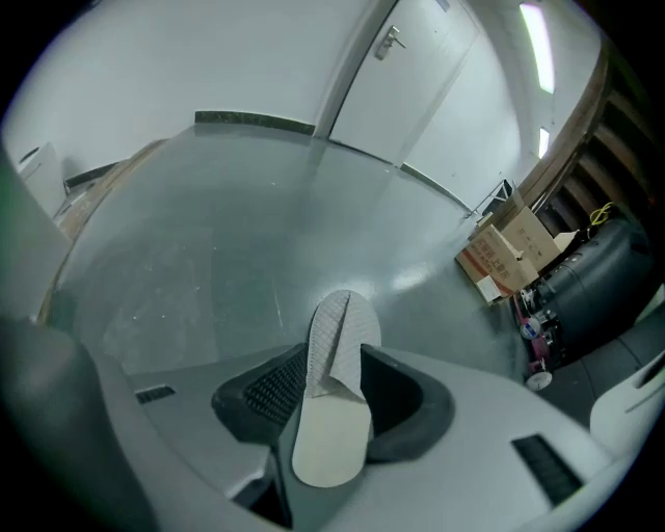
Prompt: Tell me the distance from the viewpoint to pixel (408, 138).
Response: 1.311 metres

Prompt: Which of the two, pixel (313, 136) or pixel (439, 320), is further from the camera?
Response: pixel (313, 136)

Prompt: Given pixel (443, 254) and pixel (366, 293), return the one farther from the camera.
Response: pixel (443, 254)

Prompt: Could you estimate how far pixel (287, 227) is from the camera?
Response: 0.318 metres

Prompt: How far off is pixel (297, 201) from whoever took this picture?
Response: 0.393 metres

